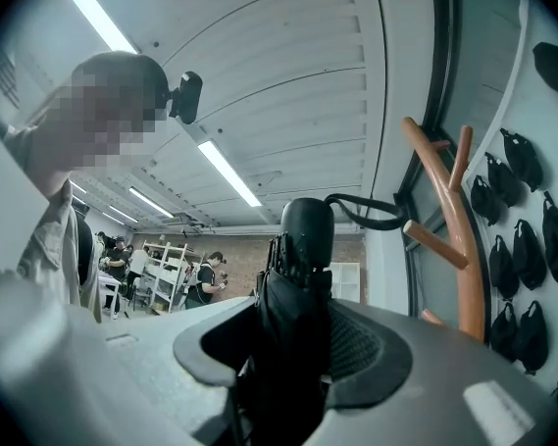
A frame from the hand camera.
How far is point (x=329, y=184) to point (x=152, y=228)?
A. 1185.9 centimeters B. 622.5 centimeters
B. 622.5 centimeters
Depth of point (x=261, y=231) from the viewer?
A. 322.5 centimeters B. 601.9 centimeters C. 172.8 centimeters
A. 322.5 centimeters
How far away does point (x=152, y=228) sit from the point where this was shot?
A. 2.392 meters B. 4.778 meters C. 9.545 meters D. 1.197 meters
B. 4.778 meters
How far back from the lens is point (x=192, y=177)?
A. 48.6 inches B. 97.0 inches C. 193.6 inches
B. 97.0 inches
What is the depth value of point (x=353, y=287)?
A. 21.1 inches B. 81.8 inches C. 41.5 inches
B. 81.8 inches
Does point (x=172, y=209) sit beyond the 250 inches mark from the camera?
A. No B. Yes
A. No
